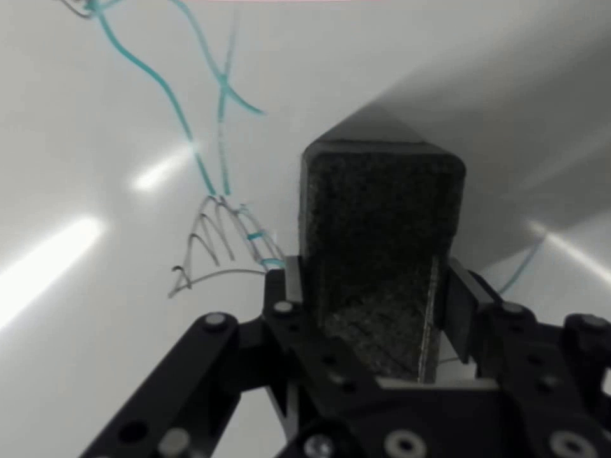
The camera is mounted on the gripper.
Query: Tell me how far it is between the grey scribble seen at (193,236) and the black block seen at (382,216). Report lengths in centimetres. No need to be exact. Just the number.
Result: 8
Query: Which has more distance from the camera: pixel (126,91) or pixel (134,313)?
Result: pixel (134,313)
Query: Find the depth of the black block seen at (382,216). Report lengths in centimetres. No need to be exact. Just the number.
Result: 14
